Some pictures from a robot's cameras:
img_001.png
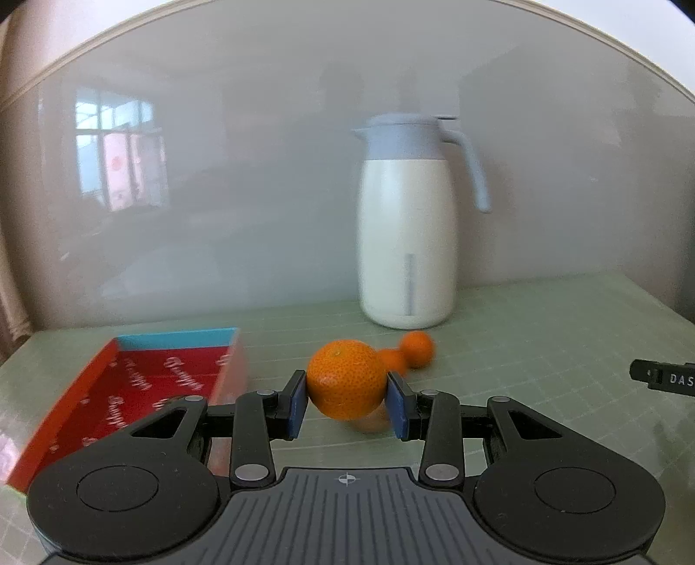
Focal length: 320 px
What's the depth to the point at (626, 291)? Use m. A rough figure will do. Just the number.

0.46

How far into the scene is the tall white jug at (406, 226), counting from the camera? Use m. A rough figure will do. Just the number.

0.36

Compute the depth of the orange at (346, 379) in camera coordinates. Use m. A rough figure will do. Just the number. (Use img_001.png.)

0.12

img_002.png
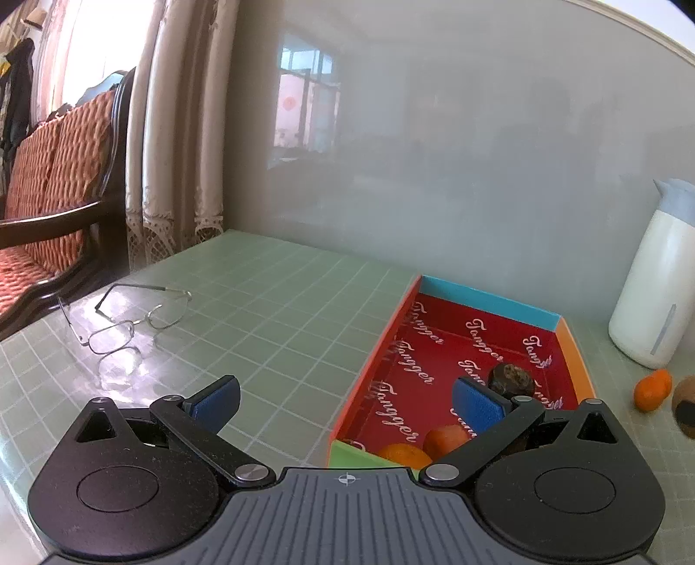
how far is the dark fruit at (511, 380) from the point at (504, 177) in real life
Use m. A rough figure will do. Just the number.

0.34

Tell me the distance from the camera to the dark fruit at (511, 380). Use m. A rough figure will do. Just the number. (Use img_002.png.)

0.24

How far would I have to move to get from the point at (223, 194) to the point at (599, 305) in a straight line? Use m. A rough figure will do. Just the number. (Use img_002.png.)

0.74

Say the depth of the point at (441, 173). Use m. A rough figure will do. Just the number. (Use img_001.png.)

0.36

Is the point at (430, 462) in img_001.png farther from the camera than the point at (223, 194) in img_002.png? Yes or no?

No

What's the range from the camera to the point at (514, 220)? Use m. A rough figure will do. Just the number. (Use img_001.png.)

0.50

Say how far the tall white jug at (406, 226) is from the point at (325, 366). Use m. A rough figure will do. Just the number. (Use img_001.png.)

0.27

